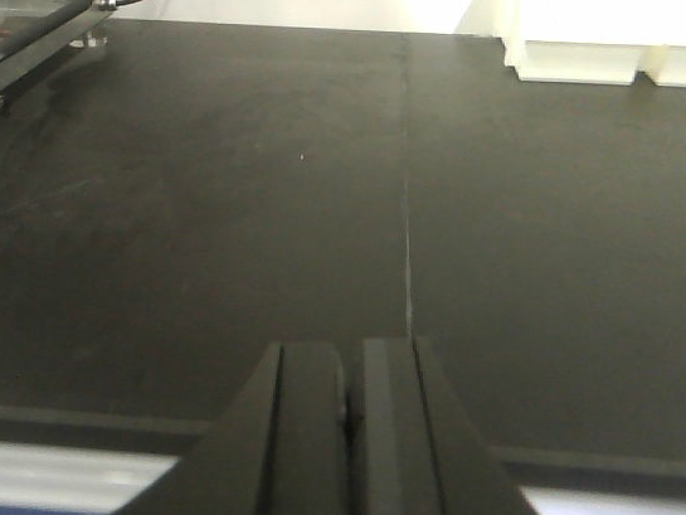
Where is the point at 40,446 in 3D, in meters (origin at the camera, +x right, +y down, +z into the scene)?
(-0.146, 0.091, 0.308)

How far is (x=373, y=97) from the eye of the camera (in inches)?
26.20

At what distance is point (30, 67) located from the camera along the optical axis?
1.937 feet

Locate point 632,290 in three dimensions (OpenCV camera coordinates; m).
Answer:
(0.183, 0.021, 0.397)

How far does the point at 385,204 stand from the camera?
47.4 centimetres

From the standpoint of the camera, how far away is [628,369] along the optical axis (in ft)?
1.11

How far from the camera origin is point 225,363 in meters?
0.33

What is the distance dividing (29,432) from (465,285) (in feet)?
0.83

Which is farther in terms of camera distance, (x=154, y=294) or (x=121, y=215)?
(x=121, y=215)

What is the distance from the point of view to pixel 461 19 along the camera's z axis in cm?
89.2

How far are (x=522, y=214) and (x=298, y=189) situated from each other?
0.566 ft

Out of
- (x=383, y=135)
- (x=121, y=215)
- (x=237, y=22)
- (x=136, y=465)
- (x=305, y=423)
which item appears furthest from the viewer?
(x=237, y=22)

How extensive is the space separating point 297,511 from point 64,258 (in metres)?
0.38

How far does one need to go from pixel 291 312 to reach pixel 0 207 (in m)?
0.25

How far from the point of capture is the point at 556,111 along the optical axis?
64.6 centimetres

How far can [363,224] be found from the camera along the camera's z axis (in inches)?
17.65

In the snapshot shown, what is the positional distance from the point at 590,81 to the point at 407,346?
70.4 cm

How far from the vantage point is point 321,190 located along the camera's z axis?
490mm

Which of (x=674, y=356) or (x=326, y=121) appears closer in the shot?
(x=674, y=356)

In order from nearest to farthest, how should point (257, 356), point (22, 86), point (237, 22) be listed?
point (257, 356) < point (22, 86) < point (237, 22)

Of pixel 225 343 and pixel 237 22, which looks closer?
pixel 225 343

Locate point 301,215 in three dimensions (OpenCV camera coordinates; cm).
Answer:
(-3.0, -3.1, 45.6)

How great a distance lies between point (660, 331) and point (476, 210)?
0.506ft
